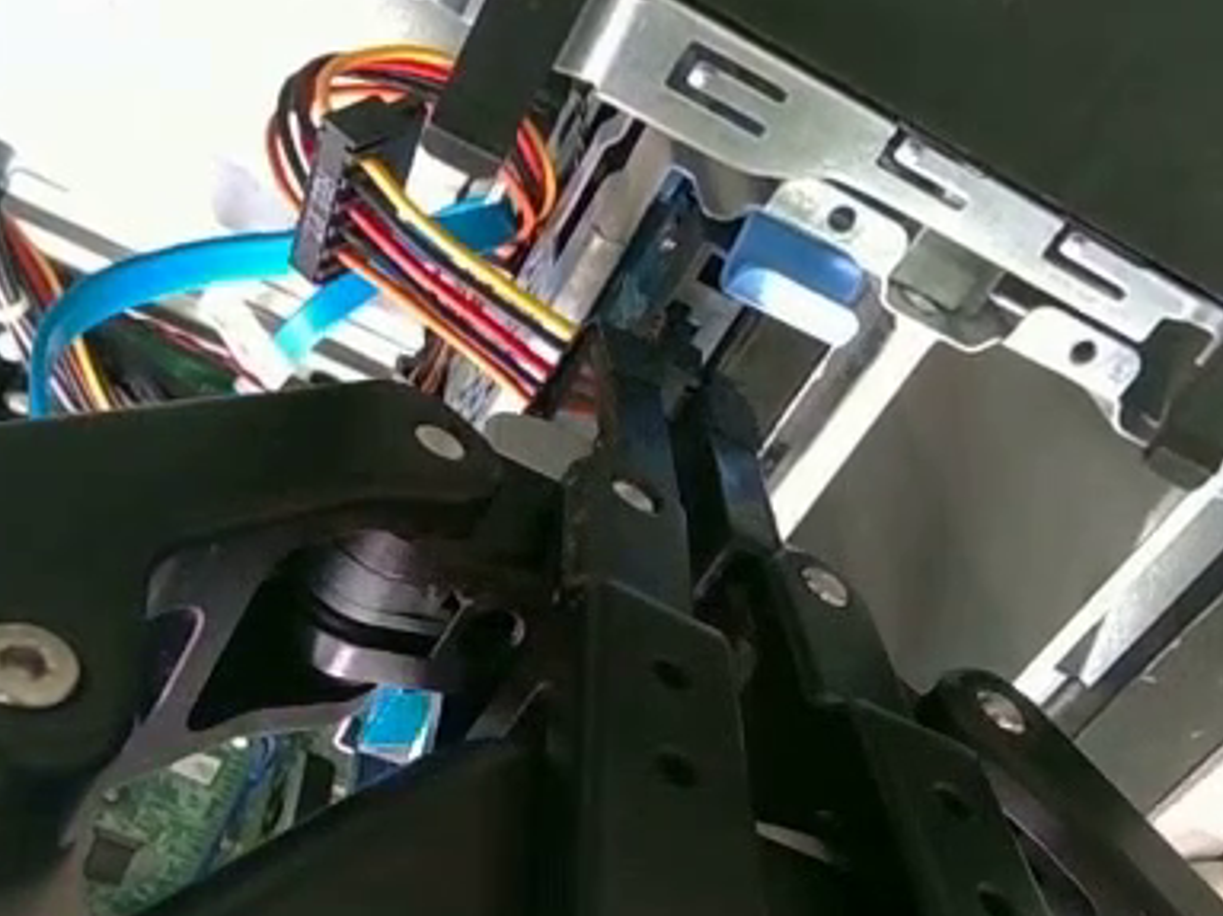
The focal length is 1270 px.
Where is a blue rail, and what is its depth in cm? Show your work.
Location: (774, 269)
Edge pixels: (732, 246), (856, 305)
Size in pixels = sqrt((856 - 732)^2 + (305 - 246)^2) = 137 px
Real size: about 1.6 cm
Distance = focal length * real size / size in pixels = 1270 * 1.6 / 137 = 14.8 cm
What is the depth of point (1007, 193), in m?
0.134
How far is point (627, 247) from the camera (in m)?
0.161
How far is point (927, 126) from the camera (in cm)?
12.6
